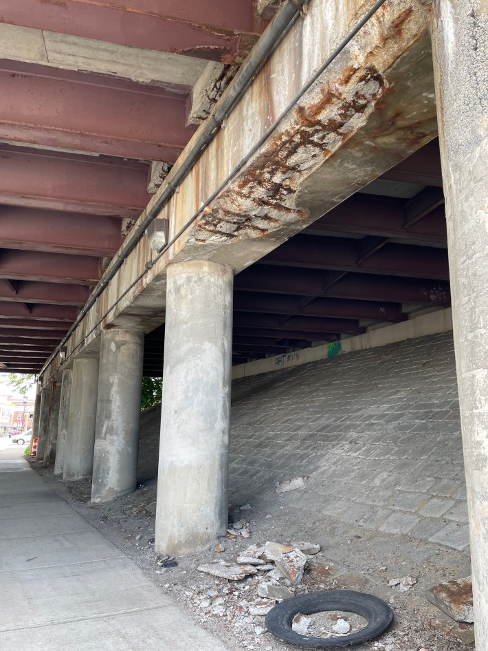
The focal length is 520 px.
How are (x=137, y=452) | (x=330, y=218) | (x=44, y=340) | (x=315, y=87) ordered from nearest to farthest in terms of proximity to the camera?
(x=315, y=87) → (x=330, y=218) → (x=137, y=452) → (x=44, y=340)

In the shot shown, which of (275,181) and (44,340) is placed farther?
(44,340)

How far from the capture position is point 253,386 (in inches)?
752

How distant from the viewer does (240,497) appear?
7855 mm

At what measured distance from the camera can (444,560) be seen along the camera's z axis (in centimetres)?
425

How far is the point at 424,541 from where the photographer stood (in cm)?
467

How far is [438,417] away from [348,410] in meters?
2.83

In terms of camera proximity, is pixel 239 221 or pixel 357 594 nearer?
pixel 357 594

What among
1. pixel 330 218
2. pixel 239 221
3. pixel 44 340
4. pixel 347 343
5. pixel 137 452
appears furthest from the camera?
pixel 44 340

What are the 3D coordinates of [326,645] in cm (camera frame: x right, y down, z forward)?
(52, 203, 331)

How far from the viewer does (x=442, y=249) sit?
415 inches

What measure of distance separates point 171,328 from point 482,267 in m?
4.72

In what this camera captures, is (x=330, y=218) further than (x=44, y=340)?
No

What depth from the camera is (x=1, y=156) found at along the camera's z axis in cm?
695

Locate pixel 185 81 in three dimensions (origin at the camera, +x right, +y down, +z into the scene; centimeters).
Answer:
(-63, -259, 554)

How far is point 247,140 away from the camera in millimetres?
4676

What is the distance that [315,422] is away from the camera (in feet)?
34.2

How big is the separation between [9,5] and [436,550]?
5.53m

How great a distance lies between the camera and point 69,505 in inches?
405

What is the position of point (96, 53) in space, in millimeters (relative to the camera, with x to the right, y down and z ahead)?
(-1401, -2583, 4945)

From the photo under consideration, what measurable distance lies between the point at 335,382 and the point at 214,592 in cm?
924

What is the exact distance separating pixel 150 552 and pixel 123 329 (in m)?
5.40

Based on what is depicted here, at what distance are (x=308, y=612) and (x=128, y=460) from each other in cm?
701
